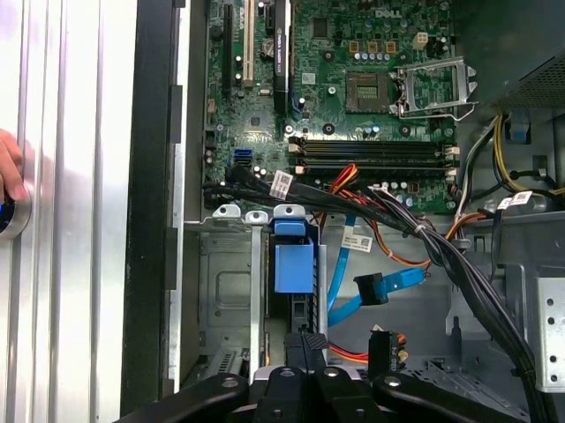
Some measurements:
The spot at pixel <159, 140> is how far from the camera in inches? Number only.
7.0

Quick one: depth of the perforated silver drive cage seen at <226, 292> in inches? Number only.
13.4

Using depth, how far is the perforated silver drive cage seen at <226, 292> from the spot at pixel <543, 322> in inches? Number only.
9.8

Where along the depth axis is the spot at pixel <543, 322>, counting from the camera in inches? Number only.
7.3

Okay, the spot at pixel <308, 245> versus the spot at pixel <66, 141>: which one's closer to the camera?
spot at pixel <308, 245>

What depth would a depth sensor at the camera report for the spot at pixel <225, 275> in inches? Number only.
13.5

